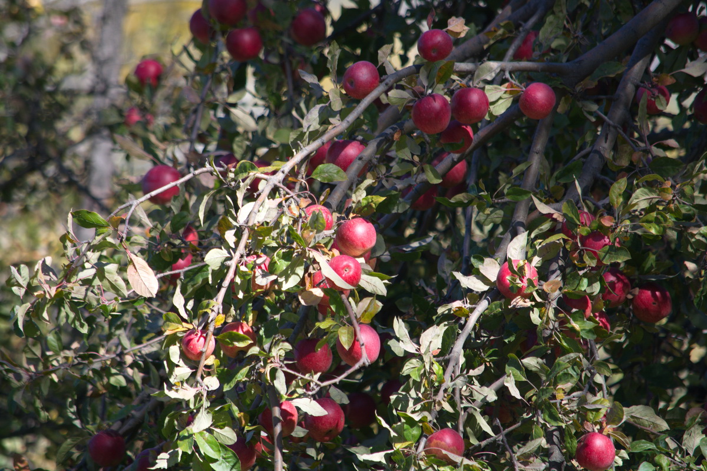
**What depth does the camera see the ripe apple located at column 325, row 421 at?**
About 1.41 m

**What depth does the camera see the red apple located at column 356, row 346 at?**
About 1.30 m

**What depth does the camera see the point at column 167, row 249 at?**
About 1.56 m

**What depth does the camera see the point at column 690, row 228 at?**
About 1.43 m

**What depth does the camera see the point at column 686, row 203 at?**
About 1.39 m

